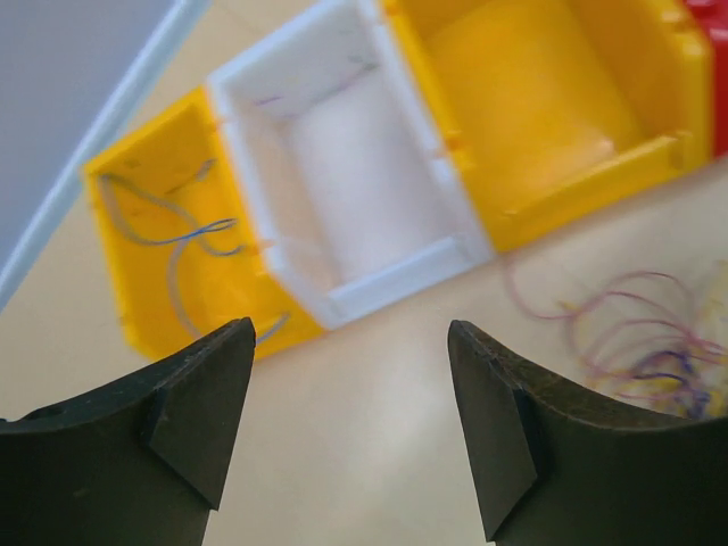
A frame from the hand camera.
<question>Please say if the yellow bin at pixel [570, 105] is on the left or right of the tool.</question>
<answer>Right</answer>
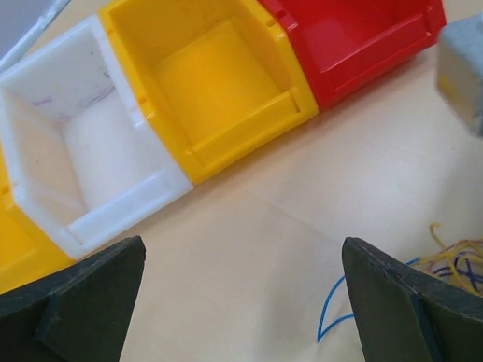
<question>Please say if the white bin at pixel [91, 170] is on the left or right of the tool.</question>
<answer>Left</answer>
